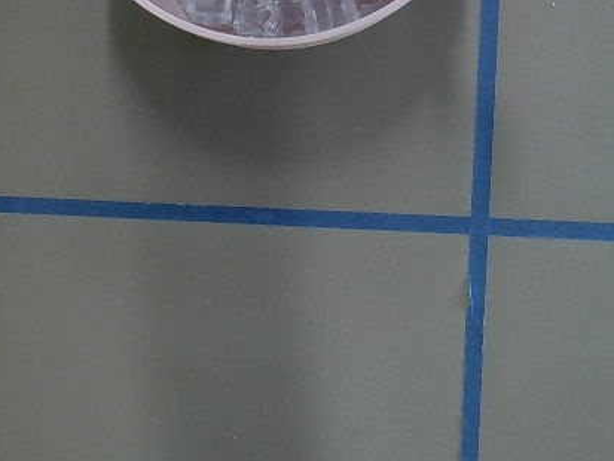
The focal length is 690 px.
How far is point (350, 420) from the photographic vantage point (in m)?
0.399

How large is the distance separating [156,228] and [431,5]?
20.4 centimetres

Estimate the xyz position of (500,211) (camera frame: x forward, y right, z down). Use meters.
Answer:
(0.391, 0.108, -0.011)

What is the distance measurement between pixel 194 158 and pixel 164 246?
0.179ft

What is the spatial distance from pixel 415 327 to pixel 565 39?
18.2cm

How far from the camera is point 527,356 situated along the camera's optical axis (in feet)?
1.290

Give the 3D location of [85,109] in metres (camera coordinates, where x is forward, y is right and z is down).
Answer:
(0.401, -0.132, -0.072)

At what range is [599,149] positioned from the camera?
0.388 meters

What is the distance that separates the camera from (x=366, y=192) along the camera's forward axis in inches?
15.53

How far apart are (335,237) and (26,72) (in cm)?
21.0

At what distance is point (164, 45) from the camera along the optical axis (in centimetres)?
39.7

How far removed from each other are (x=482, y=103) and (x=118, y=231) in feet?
0.730

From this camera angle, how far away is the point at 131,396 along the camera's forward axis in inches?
15.91

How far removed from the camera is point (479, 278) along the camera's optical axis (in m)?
0.393

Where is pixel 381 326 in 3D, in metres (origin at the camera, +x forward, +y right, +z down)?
(0.396, 0.042, 0.054)

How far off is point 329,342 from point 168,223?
116 millimetres

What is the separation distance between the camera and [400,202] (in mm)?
394

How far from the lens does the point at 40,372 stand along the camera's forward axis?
0.406 meters
